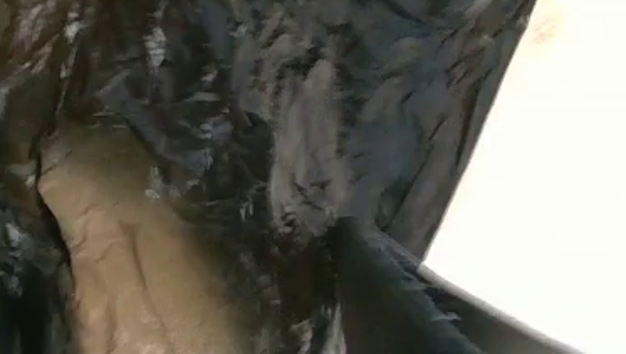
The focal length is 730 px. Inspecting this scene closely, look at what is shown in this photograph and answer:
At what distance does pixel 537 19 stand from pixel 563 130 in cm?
3.9

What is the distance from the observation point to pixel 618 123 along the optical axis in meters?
0.255

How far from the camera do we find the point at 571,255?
268mm

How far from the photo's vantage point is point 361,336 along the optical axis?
11.5 centimetres

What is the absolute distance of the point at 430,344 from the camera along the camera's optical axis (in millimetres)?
87

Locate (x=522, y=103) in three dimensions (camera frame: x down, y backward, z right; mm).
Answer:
(-26, -259, 71)

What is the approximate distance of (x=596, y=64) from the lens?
0.827ft

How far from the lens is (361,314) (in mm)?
115

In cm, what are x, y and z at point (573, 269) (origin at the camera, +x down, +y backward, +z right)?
(3.2, -26.9, 9.0)

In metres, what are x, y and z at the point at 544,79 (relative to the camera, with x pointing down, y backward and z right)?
(-0.033, -0.256, 0.077)

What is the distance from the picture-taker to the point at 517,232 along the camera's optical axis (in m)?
0.269

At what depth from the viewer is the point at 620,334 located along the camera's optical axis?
0.271 m

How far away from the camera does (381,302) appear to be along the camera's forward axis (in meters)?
0.105
